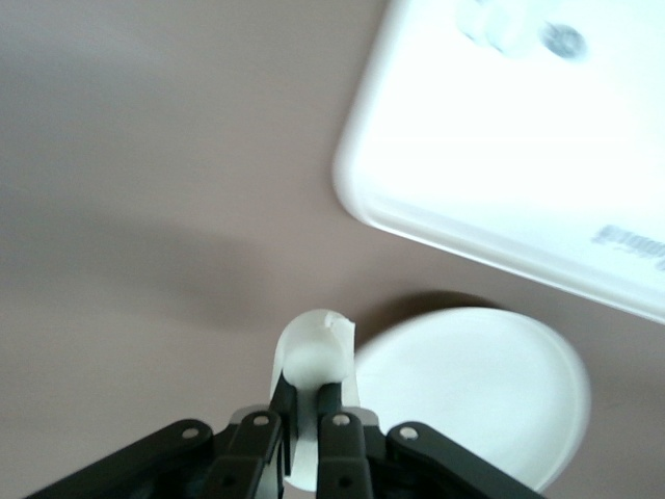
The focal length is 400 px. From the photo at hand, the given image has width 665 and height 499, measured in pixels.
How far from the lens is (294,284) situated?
0.26 m

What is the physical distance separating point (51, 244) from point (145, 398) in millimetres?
119

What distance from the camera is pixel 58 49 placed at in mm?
208

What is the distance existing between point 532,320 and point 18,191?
33.5cm

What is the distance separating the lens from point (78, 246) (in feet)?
0.79

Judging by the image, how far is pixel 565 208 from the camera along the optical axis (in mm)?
262

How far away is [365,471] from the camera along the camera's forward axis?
0.294ft

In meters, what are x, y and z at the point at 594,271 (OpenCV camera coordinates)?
(0.182, 0.013, 0.280)

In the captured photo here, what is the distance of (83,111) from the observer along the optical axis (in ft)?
0.72

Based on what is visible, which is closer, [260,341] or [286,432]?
[286,432]

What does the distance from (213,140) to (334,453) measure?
0.615 feet

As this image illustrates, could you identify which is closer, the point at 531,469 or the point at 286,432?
the point at 286,432

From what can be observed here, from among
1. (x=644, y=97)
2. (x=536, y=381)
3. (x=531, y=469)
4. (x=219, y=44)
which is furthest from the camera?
(x=531, y=469)

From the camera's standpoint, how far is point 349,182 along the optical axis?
240mm

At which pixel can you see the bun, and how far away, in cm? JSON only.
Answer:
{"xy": [313, 346], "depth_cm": 13.8}

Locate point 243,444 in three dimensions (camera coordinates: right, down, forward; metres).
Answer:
(-0.024, 0.051, 0.107)

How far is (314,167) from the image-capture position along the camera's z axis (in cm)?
24.1

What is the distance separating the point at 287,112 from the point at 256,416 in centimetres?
16.9
